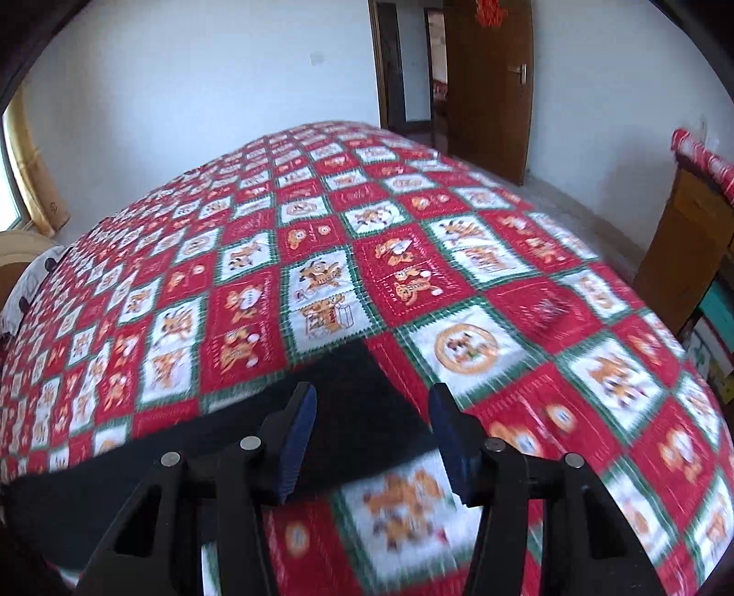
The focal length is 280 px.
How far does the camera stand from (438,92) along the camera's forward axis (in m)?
2.991

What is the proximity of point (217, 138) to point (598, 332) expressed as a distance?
224.5 centimetres

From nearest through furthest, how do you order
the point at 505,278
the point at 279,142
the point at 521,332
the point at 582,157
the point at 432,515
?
the point at 432,515 → the point at 521,332 → the point at 505,278 → the point at 279,142 → the point at 582,157

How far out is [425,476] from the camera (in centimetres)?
15.8

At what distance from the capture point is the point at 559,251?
12.69 inches

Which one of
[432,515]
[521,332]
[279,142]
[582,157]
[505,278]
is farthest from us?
[582,157]

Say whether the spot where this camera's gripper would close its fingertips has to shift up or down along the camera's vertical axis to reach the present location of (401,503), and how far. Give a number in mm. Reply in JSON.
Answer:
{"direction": "down", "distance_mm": 81}

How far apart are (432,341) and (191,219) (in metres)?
0.573

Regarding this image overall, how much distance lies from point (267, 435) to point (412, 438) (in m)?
0.127

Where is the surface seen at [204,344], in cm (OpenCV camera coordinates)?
(-18.1, 3.2, 27.2)

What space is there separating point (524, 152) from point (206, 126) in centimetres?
231.5

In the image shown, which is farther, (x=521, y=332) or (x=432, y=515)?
(x=521, y=332)

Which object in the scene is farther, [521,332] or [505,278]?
[505,278]

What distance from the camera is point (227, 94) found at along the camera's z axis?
1.307 m

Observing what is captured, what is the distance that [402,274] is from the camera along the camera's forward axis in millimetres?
307

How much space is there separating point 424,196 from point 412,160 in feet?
0.670

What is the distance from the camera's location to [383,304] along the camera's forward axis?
0.923 feet

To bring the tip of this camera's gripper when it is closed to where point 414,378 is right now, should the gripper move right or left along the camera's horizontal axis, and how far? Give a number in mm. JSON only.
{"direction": "right", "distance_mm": 34}

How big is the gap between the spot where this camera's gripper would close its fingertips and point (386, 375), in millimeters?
97

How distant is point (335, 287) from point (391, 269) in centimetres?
6.5

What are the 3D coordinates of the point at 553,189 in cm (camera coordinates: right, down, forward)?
(134.7, -92.6, 158.8)

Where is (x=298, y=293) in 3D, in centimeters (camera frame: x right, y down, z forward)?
(-7.9, -2.5, 30.9)

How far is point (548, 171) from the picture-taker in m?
1.565

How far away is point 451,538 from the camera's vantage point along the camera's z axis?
124mm

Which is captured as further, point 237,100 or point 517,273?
point 237,100

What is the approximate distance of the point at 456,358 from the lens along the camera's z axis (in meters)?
0.221

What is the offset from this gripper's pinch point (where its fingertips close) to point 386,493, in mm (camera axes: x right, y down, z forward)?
(9, 78, 26)
